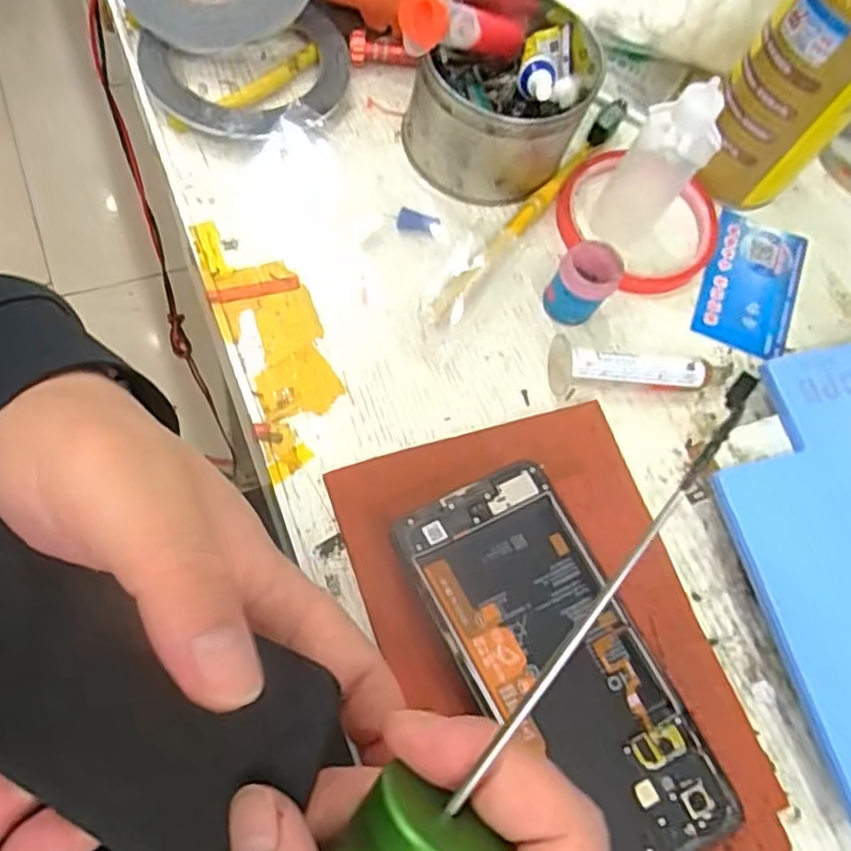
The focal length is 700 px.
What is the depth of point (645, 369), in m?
0.35
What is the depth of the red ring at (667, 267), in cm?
39.9
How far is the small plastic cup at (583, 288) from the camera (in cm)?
36.2
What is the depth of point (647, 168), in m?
0.35
